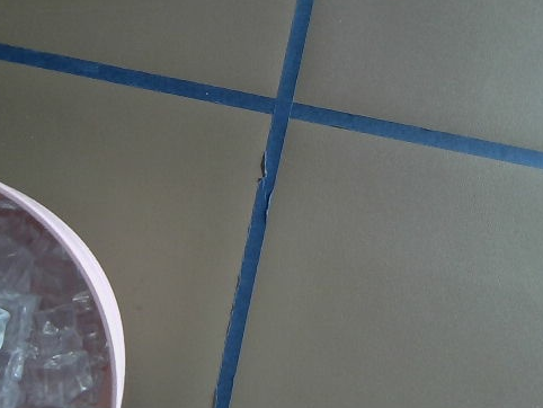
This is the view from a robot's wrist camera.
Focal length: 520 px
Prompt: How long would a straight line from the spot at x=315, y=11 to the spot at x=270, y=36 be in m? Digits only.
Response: 0.031

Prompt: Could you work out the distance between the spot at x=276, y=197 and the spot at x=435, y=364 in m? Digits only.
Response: 0.142

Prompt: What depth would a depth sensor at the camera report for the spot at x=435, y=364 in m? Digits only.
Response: 0.323

